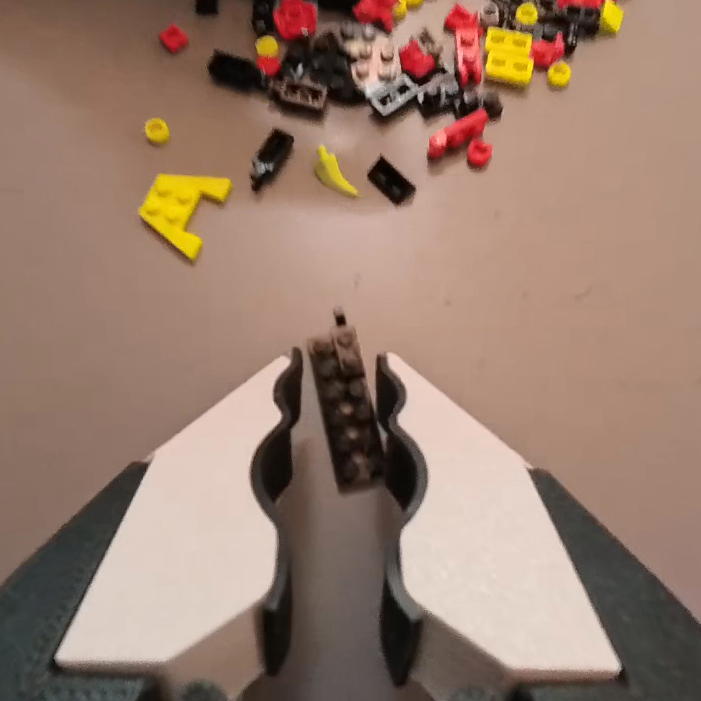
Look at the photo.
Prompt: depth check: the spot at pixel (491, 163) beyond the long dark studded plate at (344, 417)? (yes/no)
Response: Yes.

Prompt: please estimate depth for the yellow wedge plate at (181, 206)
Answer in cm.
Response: Close to 19.2 cm.

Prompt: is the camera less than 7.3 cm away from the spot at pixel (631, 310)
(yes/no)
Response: No.

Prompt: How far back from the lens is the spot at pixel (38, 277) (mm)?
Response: The camera is 187 mm from the spot at pixel (38, 277).

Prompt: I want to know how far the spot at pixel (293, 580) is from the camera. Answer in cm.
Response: The spot at pixel (293, 580) sits about 15.5 cm away.

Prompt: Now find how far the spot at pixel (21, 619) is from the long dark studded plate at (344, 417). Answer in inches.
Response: They're about 4.5 in apart.

